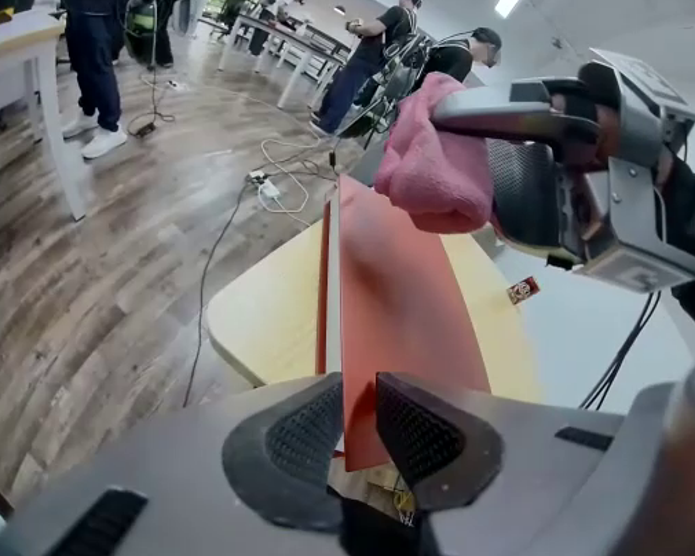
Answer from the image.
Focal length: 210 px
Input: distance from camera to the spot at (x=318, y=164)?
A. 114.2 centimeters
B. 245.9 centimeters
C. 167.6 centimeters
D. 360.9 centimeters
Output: C. 167.6 centimeters
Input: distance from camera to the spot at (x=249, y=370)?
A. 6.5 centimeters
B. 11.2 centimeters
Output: B. 11.2 centimeters
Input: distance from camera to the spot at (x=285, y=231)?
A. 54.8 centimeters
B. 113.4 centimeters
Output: B. 113.4 centimeters
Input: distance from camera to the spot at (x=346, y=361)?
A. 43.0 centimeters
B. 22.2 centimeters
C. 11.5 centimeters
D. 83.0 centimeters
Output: C. 11.5 centimeters
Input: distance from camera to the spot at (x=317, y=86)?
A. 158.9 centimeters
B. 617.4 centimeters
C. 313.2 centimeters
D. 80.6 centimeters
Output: C. 313.2 centimeters
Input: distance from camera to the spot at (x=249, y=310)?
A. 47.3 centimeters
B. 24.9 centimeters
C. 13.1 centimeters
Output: C. 13.1 centimeters
